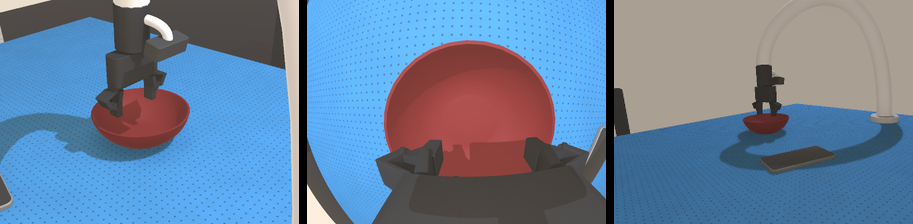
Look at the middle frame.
Tell me the distance from the viewpoint to the phone. ~18.1 centimetres
Lateral offset, tool tip to the phone? 23.1 centimetres right
The phone relative to the end effector axis, up/down, as seen from the wrist camera? 6.3 centimetres down
